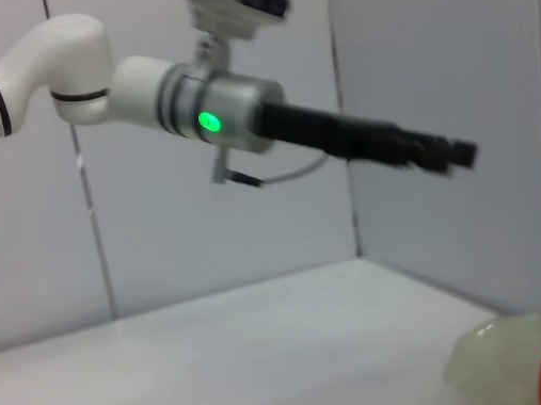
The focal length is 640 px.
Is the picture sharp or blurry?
Somewhat blurry
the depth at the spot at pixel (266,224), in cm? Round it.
101 centimetres.
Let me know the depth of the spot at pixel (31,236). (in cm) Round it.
90 centimetres.
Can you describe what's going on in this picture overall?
A white robot arm with a glowing green light reaches in from the left, with a long black tool on its end. Below it is a plain white surface, with pale grey panels behind. A pale, rounded object is partly visible at the lower right.
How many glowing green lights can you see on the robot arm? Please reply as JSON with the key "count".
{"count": 1}
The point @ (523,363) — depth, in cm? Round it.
61 centimetres.
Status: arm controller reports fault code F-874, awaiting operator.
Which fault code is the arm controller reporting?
F-874
